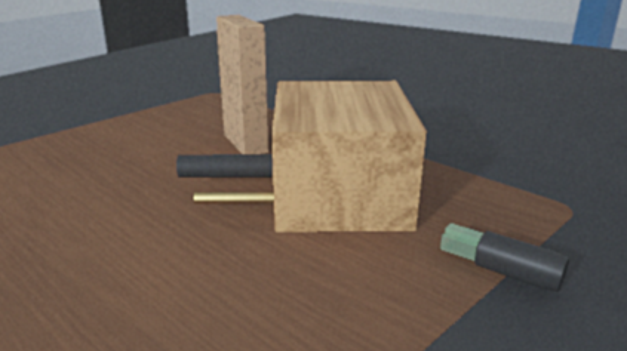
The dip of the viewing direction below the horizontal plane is 25 degrees.
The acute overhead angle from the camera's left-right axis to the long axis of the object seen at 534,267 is 35 degrees.
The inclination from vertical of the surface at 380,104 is 90 degrees.
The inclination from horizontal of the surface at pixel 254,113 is 90 degrees.
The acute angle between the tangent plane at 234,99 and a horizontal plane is 90 degrees.
